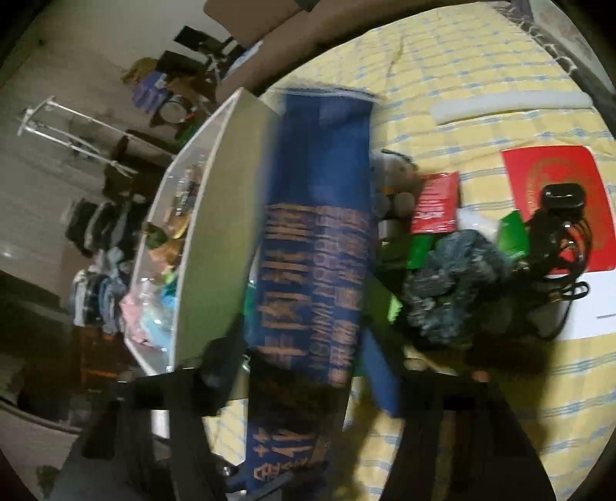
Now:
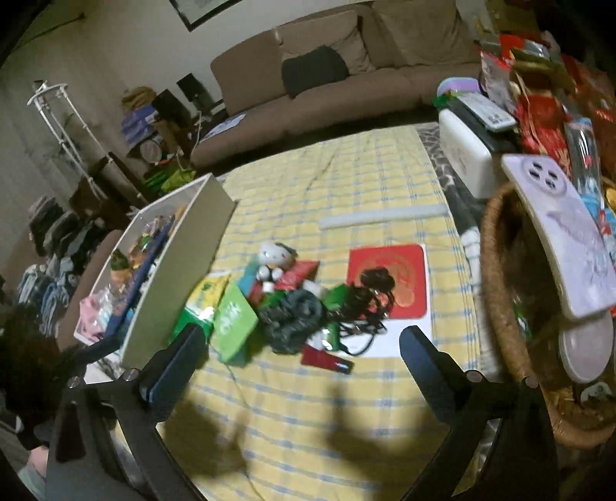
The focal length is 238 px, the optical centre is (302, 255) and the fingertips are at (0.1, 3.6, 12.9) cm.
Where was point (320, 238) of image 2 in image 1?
[443, 136]
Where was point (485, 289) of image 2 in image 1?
out of view
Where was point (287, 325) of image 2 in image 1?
[446, 302]
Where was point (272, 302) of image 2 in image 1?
[414, 262]
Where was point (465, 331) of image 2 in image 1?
out of view
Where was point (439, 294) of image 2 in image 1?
out of view
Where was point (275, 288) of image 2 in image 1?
[406, 231]
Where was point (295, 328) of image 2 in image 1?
[464, 308]
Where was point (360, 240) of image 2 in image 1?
[506, 135]
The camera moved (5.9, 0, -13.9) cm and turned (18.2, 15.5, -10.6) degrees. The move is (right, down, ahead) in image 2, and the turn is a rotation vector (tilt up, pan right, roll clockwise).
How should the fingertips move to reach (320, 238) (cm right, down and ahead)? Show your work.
Same point in image 1: (443, 136)
Lens distortion: too large to triangulate
Estimated depth ≈ 35.5 cm
Right of the camera = (x − centre x) × depth ÷ focal length = (320 − 302) × 35.5 ÷ 238 = 2.7 cm
Down from the camera = (y − centre y) × depth ÷ focal length = (238 − 255) × 35.5 ÷ 238 = -2.5 cm
From the fingertips = (right, down, depth) − fingertips = (2.7, -2.5, 35.5) − (0.1, 3.6, 12.9) = (2.6, -6.1, 22.6) cm
Would the fingertips close on that exact spot? no
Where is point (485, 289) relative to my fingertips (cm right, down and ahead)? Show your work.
Same point in image 1: out of view, so can't triangulate
Estimated depth ≈ 15.3 cm
Right of the camera ≈ 15.2 cm
Down from the camera ≈ 2.8 cm
From the fingertips = (right, down, depth) − fingertips = (15.2, 2.8, 15.3) − (0.1, 3.6, 12.9) = (15.1, -0.8, 2.4) cm
Would the fingertips close on that exact spot? no
